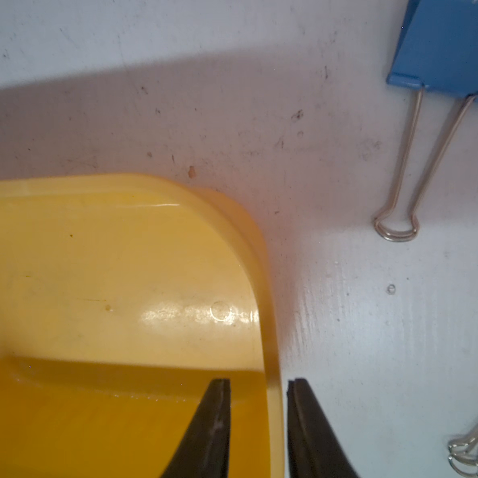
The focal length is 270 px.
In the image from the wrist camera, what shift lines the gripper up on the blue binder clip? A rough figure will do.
8 cm to the right, 10 cm up.
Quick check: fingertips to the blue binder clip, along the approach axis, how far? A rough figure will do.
7 cm.
